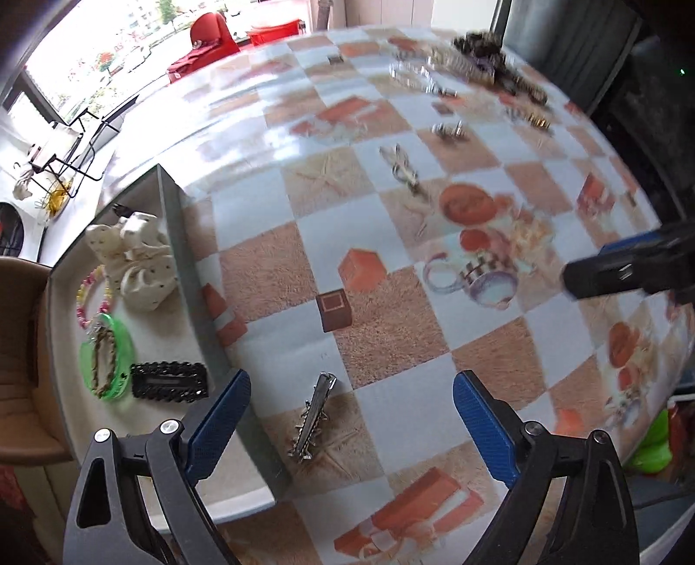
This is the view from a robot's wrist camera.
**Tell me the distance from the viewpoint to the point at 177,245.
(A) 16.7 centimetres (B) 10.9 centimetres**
(A) 16.7 centimetres

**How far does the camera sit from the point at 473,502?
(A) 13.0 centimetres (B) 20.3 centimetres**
(A) 13.0 centimetres

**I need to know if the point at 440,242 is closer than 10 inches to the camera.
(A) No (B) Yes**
(B) Yes

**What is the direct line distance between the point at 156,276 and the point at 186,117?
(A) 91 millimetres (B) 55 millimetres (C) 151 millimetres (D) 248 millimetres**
(D) 248 millimetres

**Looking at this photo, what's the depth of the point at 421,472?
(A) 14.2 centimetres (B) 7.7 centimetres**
(A) 14.2 centimetres

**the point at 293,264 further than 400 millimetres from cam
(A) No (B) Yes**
(A) No

